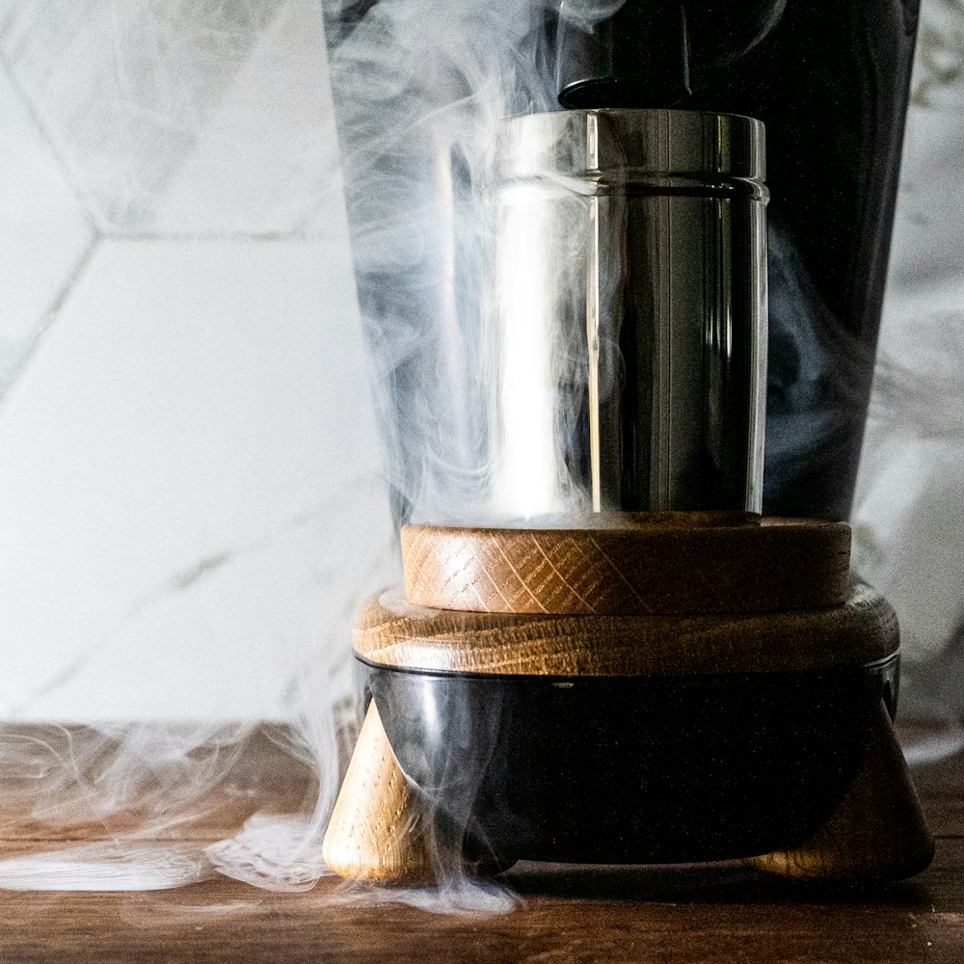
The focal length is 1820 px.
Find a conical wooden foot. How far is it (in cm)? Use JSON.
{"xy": [866, 824], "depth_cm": 38.6}
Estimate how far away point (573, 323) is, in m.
0.402
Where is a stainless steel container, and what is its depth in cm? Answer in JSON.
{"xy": [629, 312], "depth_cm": 39.9}
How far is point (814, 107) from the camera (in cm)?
49.3
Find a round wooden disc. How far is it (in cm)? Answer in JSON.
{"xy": [625, 640], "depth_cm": 36.8}
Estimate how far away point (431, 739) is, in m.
0.382
